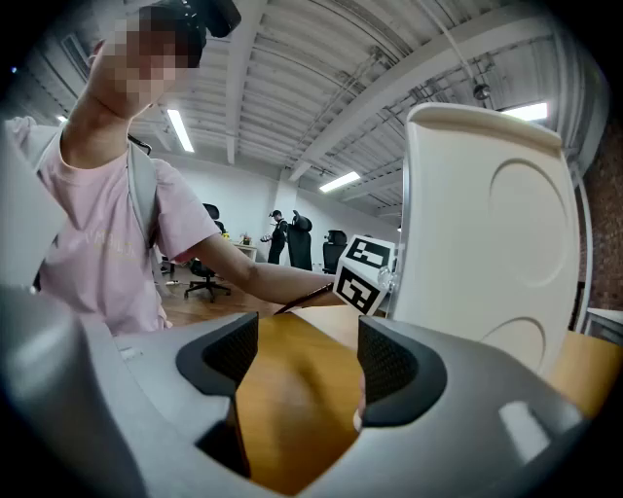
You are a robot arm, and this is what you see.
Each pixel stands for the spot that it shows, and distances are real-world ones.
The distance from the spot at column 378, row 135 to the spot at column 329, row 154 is 1.05 meters.
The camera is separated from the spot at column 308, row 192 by 3.89 meters.
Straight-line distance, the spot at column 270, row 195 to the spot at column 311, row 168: 1.22 meters.
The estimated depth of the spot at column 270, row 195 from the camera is 3.52 meters.
